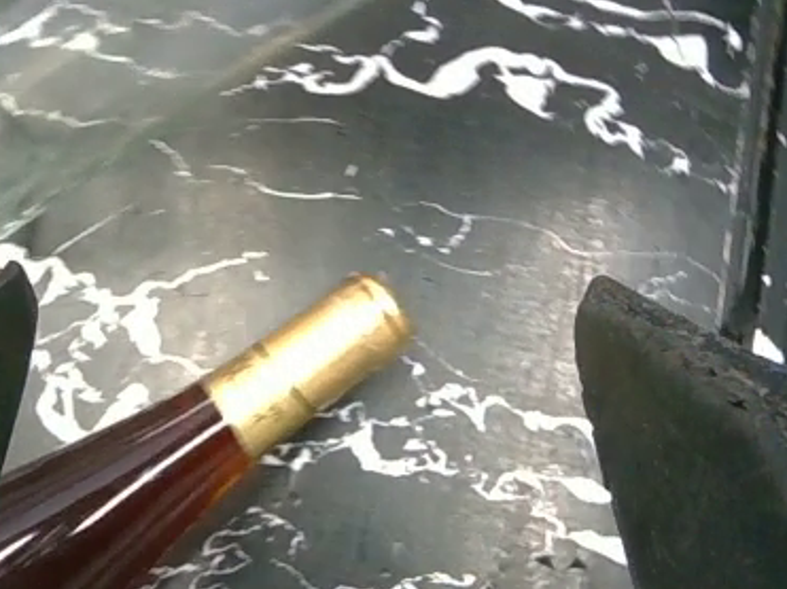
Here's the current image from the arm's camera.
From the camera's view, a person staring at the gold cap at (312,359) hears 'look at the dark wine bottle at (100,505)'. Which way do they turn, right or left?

left

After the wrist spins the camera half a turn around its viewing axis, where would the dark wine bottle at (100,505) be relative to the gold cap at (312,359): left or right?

right

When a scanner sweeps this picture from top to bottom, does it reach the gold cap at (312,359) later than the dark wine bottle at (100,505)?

no

